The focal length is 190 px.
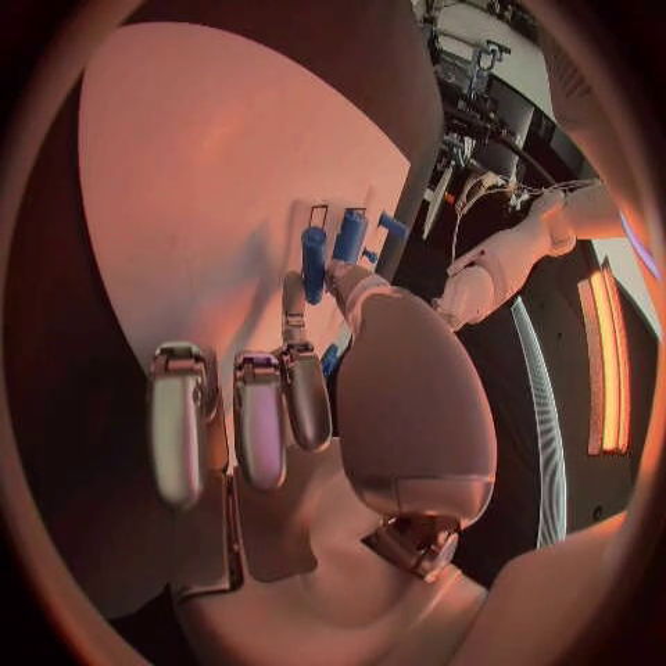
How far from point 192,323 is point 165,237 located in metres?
0.04

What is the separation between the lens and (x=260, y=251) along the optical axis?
0.11 metres

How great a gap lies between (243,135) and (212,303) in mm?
71

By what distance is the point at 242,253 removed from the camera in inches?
3.78

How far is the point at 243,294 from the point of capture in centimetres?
11.1

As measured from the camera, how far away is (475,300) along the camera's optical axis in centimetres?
28.6

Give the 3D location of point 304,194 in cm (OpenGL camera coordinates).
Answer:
(-1.5, 7.4, -11.4)

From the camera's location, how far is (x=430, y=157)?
372 millimetres

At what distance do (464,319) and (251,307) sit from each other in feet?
1.18

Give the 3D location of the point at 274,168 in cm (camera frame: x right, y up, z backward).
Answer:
(-2.9, 7.1, -8.5)

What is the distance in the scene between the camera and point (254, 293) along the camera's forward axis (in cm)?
12.0

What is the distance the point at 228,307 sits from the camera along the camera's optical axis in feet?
0.34

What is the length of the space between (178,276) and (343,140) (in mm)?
133

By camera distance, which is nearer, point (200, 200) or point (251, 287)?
point (200, 200)

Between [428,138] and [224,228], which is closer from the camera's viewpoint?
[224,228]

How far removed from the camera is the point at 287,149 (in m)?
0.08

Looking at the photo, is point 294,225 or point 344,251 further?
point 344,251

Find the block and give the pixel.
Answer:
(314, 264)
